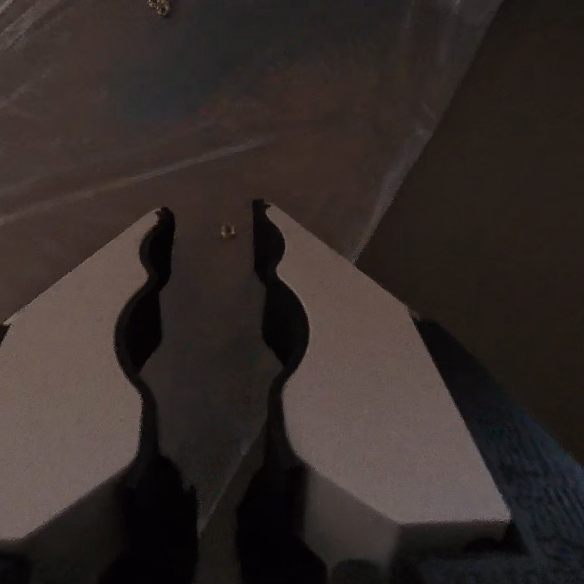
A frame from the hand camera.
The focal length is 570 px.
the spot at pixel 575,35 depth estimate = 7.6 inches
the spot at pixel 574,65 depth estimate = 7.5 inches
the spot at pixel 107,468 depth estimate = 2.7 inches
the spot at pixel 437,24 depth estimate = 7.4 inches
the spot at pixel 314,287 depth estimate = 4.2 inches
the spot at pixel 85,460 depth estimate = 2.8 inches
